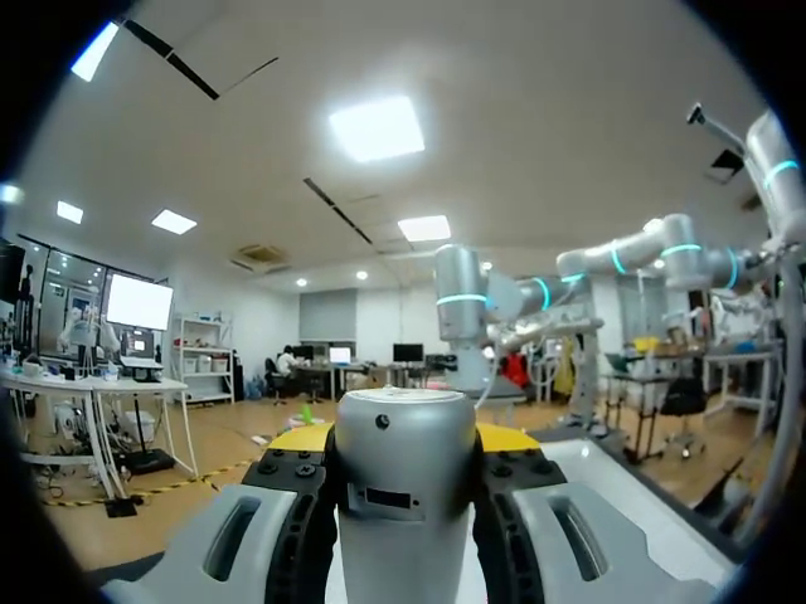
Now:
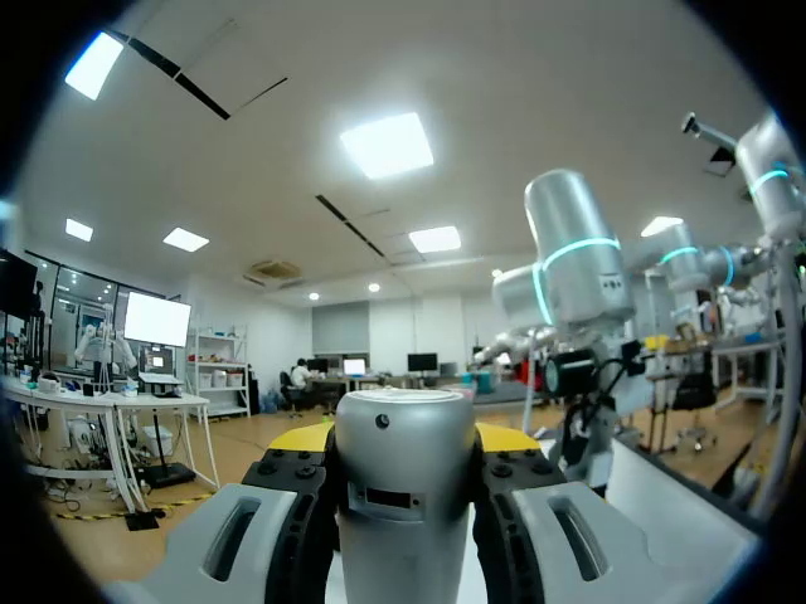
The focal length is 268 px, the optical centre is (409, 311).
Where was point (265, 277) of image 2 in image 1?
[252, 261]
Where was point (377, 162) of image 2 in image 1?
[366, 147]
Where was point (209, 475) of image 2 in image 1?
[188, 461]
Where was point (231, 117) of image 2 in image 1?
[220, 97]
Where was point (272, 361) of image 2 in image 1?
[258, 347]
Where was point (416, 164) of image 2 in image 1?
[406, 149]
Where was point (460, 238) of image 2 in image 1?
[450, 228]
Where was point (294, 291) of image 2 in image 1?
[281, 276]
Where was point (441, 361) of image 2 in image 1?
[427, 352]
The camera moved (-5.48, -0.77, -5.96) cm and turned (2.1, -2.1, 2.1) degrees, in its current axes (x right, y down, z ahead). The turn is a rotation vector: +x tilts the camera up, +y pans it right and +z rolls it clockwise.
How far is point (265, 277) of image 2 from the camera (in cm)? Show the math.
Match in image 1: (252, 261)
Lens distortion: too large to triangulate
Depth by eye ≈ 436.1 cm
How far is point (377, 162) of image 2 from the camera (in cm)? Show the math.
Match in image 1: (366, 147)
Lens distortion: too large to triangulate
Depth by eye ≈ 190.9 cm
